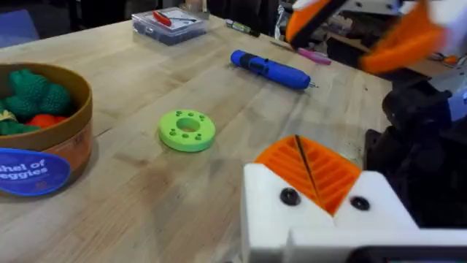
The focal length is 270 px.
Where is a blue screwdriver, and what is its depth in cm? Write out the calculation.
Location: (270, 71)
Edge pixels: (231, 56), (310, 84)
Span in the image = sqrt((310 - 231)**2 + (84 - 56)**2) = 84 px
Real span ~ 20.9 cm
Depth = focal length * real span / span in the image = 270 * 20.9 / 84 = 67.2 cm
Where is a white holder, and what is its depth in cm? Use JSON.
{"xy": [320, 218], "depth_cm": 10.1}
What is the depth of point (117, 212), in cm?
29.9
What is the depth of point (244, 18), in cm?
182.2
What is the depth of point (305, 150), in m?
0.145
